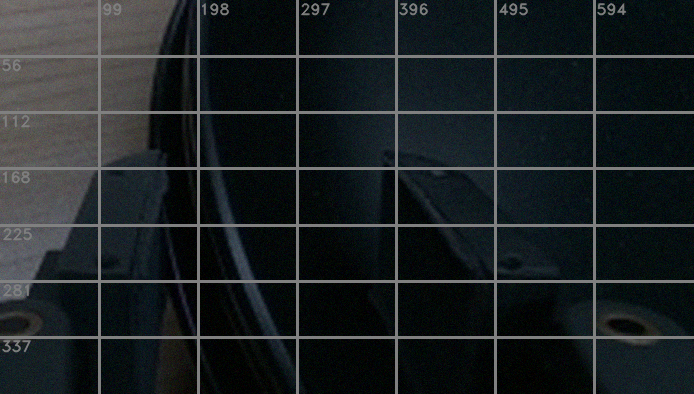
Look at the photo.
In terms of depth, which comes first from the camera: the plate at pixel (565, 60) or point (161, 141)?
Point (161, 141), I think.
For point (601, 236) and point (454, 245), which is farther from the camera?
point (601, 236)
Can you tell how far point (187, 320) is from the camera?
Looks like 89 mm.
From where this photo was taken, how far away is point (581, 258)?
160 mm from the camera.
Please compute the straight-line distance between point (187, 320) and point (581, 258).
I'd say 99 mm.
